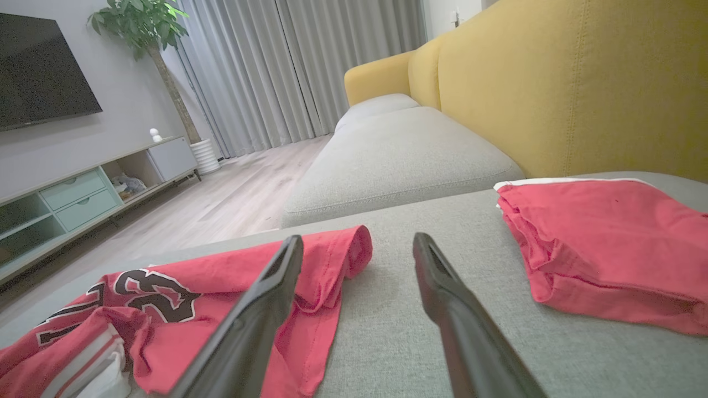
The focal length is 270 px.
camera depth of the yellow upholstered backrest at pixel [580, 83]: 43 cm
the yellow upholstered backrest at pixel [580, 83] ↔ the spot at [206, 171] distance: 337 cm
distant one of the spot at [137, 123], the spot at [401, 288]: The spot at [137, 123]
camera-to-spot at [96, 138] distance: 217 cm
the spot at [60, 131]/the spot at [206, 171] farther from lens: The spot at [206, 171]
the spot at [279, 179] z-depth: 218 cm
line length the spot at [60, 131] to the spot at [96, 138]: 26 cm
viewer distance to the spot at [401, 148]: 72 cm
